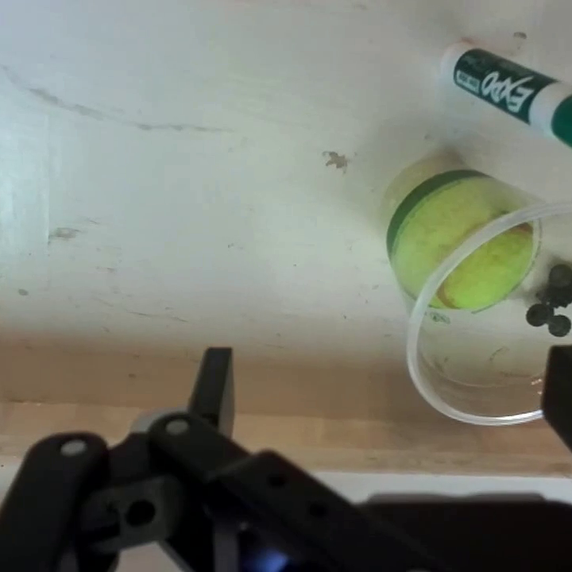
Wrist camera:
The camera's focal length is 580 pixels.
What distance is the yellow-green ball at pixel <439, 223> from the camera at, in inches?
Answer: Maybe 9.3 inches.
